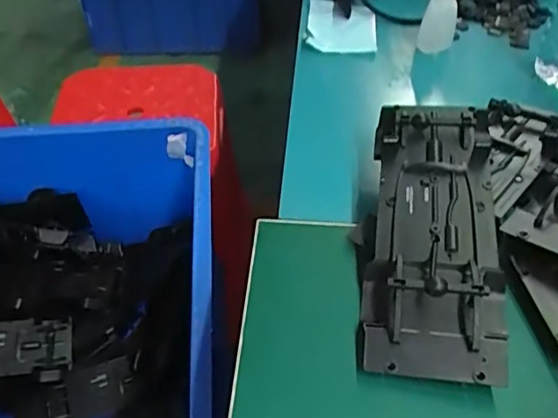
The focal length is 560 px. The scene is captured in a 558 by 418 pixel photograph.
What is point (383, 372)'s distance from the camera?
0.288 meters

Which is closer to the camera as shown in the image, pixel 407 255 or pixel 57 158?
pixel 407 255

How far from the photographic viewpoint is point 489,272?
1.030 ft

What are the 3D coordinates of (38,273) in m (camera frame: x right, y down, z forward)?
(-0.315, 0.085, 0.729)

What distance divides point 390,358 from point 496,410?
5.7 cm

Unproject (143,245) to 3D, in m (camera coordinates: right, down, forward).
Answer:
(-0.195, 0.053, 0.801)

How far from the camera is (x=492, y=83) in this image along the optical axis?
54.2 cm

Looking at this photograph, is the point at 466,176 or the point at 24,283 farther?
the point at 24,283

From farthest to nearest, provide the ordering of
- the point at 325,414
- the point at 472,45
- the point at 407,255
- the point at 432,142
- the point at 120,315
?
the point at 120,315, the point at 472,45, the point at 432,142, the point at 407,255, the point at 325,414

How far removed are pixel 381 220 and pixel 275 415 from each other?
0.132 metres

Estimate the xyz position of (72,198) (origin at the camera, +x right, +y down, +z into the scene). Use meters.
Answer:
(-0.288, -0.015, 0.776)

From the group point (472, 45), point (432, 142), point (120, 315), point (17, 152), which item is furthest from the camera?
point (120, 315)

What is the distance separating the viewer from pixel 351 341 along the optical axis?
307 millimetres

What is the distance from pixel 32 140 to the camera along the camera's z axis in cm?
69.6

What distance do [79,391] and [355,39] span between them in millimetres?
569

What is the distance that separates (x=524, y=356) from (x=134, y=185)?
0.578m

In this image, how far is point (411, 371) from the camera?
0.288 metres

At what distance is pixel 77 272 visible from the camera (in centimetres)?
75.3

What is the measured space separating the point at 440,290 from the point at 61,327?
0.559 m

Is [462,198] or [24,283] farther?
[24,283]

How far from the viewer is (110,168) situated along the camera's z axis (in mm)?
743

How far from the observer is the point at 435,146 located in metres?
0.370

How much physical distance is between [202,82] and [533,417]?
80.7cm
